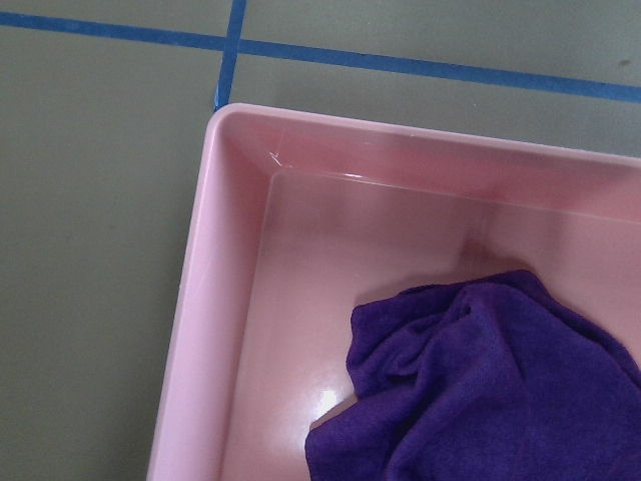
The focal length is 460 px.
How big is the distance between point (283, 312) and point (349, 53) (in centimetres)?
18.1

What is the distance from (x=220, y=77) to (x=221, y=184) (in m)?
0.127

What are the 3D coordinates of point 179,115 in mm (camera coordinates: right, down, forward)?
(-100, -87, 326)

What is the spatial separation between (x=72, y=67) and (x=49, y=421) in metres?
0.254

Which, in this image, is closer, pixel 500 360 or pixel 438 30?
pixel 500 360

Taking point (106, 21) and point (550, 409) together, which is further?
point (106, 21)

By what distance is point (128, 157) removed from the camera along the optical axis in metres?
0.329

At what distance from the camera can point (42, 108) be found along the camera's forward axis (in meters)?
0.337

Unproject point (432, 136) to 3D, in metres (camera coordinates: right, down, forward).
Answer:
(0.048, -0.045, 0.202)

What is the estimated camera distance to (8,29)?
34.2 cm

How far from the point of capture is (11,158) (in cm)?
33.8

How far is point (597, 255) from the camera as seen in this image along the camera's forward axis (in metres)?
0.291

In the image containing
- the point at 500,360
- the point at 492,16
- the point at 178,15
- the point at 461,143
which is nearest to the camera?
the point at 461,143

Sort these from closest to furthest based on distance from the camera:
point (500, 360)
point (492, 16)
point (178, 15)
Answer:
1. point (500, 360)
2. point (492, 16)
3. point (178, 15)

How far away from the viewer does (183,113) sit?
32.6 cm

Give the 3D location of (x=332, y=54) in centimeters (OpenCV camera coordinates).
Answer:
(0.7, -12.6, 31.6)

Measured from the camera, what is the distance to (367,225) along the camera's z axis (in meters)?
0.306

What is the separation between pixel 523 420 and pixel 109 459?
0.274 m

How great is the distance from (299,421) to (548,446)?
152 mm

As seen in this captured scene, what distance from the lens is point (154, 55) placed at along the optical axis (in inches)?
12.98

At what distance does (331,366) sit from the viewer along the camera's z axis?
305 millimetres

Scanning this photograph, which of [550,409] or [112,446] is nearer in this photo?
[550,409]

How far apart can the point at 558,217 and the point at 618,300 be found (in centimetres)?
6.3
